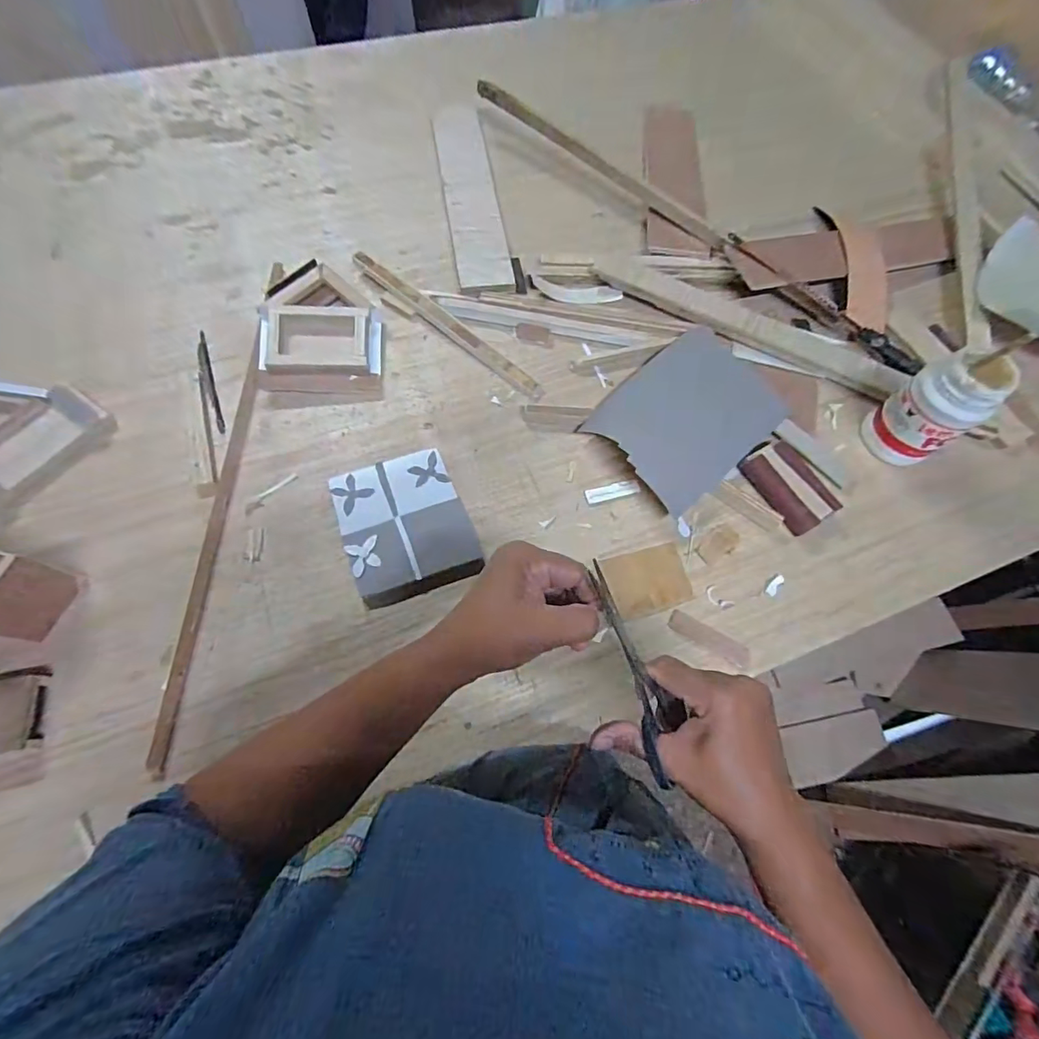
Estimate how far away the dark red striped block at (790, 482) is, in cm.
55.2
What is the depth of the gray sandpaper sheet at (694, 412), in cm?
58.9
